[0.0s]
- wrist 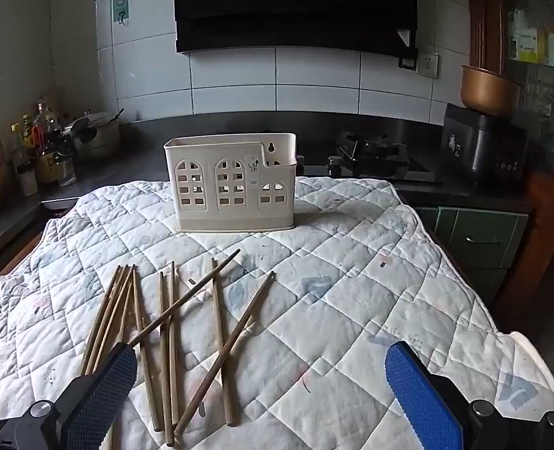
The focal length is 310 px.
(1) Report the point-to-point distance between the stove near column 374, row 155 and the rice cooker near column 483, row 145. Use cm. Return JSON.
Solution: {"value_cm": 36.7}
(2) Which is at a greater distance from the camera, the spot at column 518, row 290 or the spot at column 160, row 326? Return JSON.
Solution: {"value": "spot at column 518, row 290"}
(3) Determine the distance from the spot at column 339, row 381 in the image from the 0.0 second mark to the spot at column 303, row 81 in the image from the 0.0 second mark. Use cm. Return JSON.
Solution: {"value_cm": 111.9}
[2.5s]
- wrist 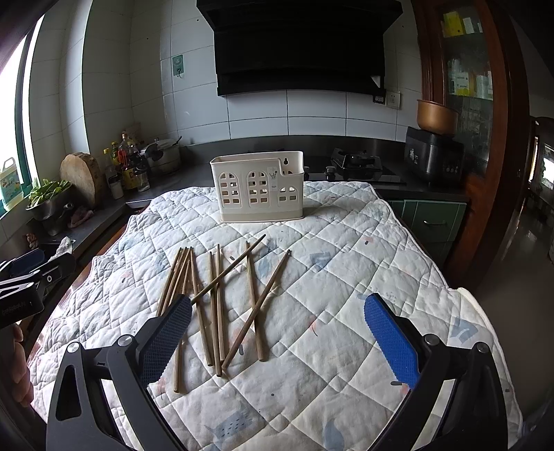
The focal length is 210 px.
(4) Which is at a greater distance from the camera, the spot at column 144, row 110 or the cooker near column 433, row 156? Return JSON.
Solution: {"value": "spot at column 144, row 110"}
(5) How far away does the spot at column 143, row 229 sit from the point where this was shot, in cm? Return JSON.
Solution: {"value_cm": 49.5}
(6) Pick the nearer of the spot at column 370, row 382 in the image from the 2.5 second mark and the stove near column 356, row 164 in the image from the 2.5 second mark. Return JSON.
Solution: {"value": "spot at column 370, row 382 in the image from the 2.5 second mark"}
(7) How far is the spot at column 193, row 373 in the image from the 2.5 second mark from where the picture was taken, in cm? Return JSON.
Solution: {"value_cm": 19.6}
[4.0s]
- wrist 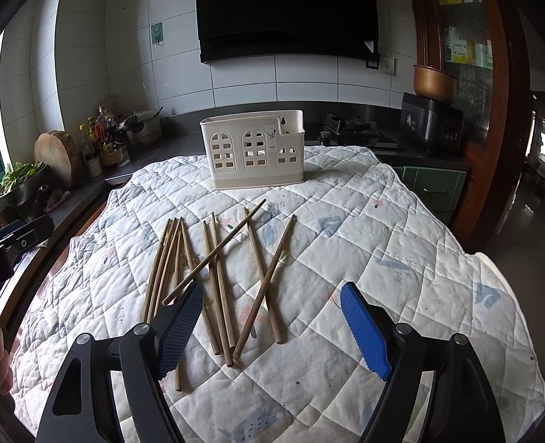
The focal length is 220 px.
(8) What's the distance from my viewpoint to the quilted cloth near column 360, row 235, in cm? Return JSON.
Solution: {"value_cm": 31.1}
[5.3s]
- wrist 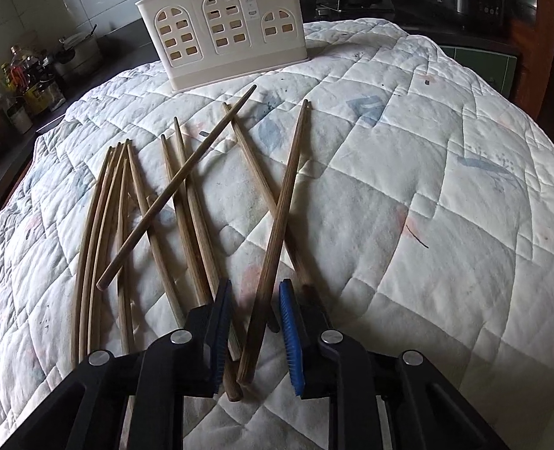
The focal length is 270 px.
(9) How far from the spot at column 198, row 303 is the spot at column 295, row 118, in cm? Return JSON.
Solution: {"value_cm": 17.6}
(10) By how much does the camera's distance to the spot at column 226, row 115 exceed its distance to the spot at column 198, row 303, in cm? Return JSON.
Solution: {"value_cm": 9.9}
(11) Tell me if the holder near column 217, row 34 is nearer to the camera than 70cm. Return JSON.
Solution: {"value": true}
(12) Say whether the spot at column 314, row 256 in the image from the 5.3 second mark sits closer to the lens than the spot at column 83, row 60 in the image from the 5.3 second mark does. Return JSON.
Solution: {"value": true}
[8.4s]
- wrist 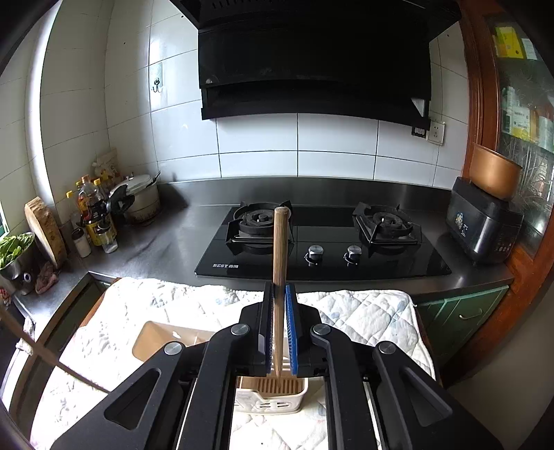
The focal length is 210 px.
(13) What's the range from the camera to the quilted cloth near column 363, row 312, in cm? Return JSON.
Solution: {"value_cm": 38.4}
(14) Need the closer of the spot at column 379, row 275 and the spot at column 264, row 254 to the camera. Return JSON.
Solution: {"value": "spot at column 379, row 275"}
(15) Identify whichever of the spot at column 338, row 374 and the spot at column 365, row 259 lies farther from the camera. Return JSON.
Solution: {"value": "spot at column 365, row 259"}
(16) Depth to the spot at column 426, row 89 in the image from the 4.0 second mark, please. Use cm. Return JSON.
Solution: {"value_cm": 64.8}
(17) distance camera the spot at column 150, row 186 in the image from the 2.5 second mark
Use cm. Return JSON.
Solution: {"value_cm": 90.0}
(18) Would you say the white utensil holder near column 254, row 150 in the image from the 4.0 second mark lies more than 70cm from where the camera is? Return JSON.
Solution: {"value": false}
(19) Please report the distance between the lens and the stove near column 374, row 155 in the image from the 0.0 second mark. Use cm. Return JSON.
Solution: {"value_cm": 93.7}
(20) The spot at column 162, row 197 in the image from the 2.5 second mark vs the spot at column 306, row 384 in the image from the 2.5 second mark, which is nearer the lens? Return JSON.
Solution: {"value": "spot at column 306, row 384 in the image from the 2.5 second mark"}
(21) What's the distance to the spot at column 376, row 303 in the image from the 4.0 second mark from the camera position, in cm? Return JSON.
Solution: {"value_cm": 21.4}
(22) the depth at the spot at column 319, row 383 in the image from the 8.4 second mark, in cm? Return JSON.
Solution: {"value_cm": 27.0}
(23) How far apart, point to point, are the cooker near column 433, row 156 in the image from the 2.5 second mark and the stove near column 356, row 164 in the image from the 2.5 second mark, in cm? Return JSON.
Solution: {"value_cm": 36.7}
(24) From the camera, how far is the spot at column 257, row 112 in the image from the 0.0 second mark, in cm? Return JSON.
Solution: {"value_cm": 114.6}
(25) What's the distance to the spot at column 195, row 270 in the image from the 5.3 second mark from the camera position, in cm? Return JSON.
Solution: {"value_cm": 14.5}
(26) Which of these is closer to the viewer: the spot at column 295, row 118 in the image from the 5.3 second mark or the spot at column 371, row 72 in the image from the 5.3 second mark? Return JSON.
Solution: {"value": "spot at column 295, row 118 in the image from the 5.3 second mark"}
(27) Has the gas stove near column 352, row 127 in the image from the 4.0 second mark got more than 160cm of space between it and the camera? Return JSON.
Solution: {"value": false}
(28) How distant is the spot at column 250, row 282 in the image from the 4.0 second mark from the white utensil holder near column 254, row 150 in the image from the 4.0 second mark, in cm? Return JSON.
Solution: {"value_cm": 25.4}
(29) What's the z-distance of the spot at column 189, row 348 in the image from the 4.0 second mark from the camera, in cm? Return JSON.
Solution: {"value_cm": 18.3}
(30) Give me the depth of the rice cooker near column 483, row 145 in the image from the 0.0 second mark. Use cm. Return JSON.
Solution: {"value_cm": 76.4}
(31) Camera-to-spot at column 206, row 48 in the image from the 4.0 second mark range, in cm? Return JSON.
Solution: {"value_cm": 80.1}
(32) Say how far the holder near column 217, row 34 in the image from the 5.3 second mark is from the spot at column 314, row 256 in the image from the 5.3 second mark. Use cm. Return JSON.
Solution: {"value_cm": 28.7}
